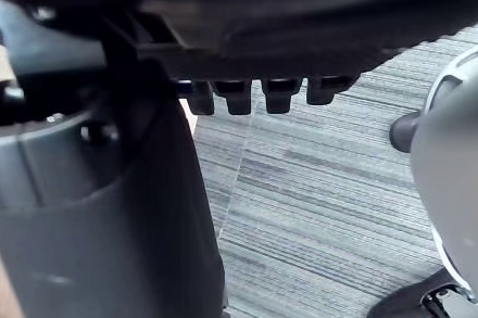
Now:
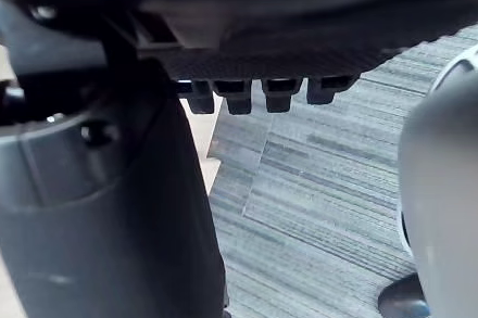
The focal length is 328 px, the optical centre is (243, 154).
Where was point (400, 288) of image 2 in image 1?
[389, 305]
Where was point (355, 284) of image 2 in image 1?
[342, 305]
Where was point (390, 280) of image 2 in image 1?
[378, 298]
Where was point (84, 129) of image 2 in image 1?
on the gripper
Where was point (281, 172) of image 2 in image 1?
[259, 189]
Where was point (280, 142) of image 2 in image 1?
[257, 159]
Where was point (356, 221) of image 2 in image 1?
[339, 238]
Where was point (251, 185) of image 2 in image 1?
[228, 204]
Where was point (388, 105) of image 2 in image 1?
[363, 118]
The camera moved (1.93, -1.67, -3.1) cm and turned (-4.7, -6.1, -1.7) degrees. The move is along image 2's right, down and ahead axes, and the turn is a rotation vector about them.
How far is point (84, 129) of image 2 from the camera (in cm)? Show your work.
Match in image 1: it moves with the camera, so can't triangulate
Depth by eye ≈ 4.8 cm
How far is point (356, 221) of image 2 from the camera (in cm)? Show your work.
Match in image 1: (339, 238)
Lens distortion: small
Corrected for the turn = (339, 238) rotated by (4.7, 6.1, 1.7) degrees = (374, 216)
Shift in x = 374 − 356 = 18 px
Pixels from centre = 374 − 243 = 131 px
Depth = (focal length × move right − pixels from centre × move ahead) ÷ shift = (328 × 1.93 − 131 × (-3.1)) ÷ 18 = (633.04 − (-406.1)) ÷ 18 = 1039.14 ÷ 18 = 57.7 cm
